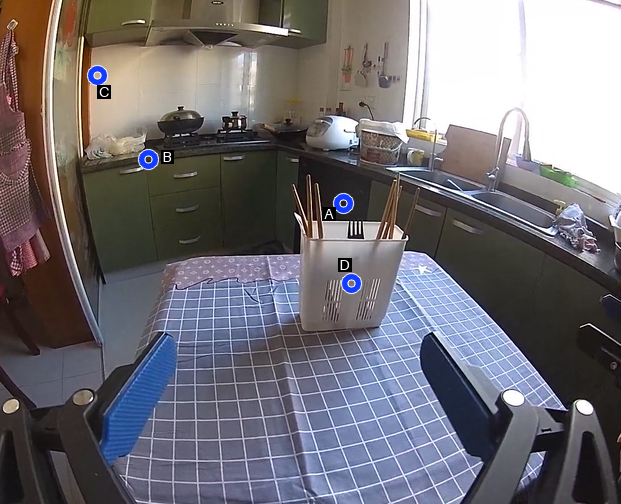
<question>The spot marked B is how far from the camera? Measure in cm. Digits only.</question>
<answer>147</answer>
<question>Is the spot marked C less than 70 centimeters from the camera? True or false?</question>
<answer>false</answer>
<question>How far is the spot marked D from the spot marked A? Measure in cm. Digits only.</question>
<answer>112</answer>
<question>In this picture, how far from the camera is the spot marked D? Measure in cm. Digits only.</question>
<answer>41</answer>
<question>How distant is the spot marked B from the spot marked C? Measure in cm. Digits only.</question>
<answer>90</answer>
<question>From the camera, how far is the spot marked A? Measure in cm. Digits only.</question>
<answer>149</answer>
